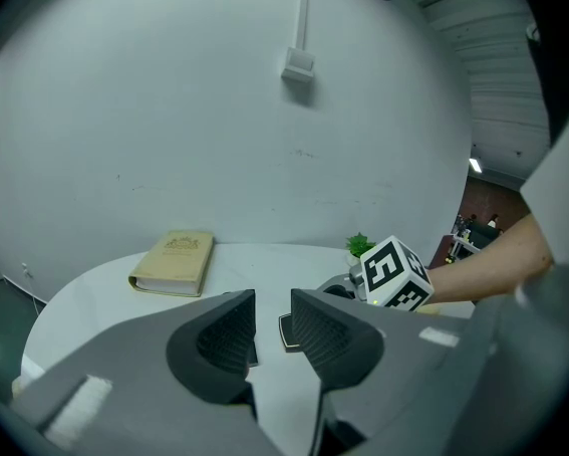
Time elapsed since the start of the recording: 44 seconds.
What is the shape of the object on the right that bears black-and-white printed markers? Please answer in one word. Cube
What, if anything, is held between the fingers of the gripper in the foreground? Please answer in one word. Nothing
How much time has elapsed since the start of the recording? 44 seconds
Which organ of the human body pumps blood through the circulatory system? The heart
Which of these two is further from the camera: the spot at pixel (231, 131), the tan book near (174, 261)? the spot at pixel (231, 131)
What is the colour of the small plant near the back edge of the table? The small plant is green.
